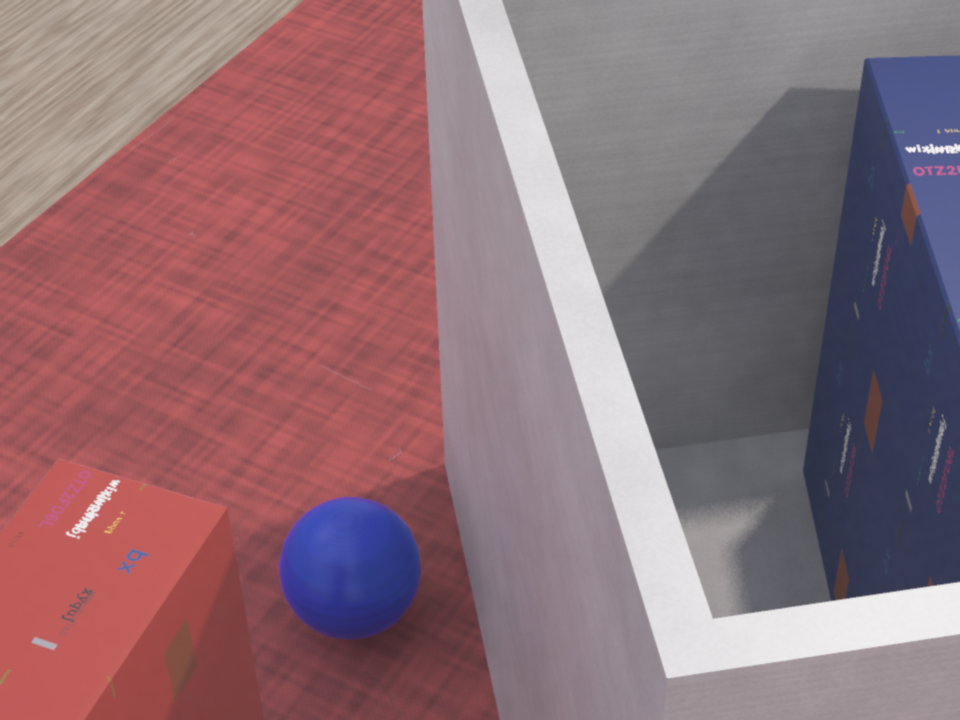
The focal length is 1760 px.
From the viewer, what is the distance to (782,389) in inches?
23.00

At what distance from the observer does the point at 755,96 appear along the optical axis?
502mm

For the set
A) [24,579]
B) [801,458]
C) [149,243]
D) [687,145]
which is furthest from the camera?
[149,243]

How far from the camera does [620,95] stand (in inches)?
19.43

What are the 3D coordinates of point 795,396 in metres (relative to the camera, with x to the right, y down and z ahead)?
(0.105, 0.012, 0.587)

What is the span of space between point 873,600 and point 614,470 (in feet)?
0.153

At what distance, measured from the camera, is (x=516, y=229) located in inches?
13.82

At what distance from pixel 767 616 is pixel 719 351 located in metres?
0.308

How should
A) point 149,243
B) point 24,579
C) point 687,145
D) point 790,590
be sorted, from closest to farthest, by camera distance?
point 24,579
point 687,145
point 790,590
point 149,243

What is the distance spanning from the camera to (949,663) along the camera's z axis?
26.6 cm

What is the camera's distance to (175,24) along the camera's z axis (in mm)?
2274

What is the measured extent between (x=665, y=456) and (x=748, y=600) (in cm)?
6.6

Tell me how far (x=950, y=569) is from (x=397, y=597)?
17.7cm

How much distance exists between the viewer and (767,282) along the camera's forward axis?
21.68 inches

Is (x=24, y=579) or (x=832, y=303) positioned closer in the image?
(x=24, y=579)

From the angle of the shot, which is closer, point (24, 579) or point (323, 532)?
point (24, 579)

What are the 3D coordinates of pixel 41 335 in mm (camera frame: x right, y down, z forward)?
(-161, -9, 647)

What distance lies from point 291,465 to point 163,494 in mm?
249

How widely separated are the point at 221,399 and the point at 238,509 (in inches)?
2.11

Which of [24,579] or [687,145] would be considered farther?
[687,145]

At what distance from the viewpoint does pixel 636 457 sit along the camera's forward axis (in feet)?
0.949

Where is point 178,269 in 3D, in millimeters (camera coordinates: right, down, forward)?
(-115, -35, 673)

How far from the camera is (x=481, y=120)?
0.383m
